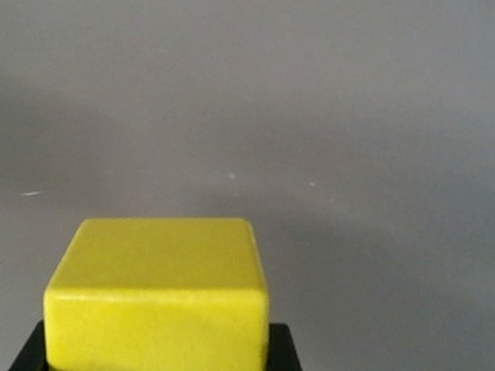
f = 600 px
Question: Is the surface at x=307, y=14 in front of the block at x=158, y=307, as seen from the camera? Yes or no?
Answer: No

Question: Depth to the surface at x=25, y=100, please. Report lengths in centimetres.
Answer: 28.2 cm

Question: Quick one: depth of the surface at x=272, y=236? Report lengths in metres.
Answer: 0.309 m

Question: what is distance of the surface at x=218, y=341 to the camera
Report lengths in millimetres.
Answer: 134 mm

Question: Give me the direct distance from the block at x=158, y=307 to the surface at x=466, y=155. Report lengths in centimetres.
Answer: 21.1 cm

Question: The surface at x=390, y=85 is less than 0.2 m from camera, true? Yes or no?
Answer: No

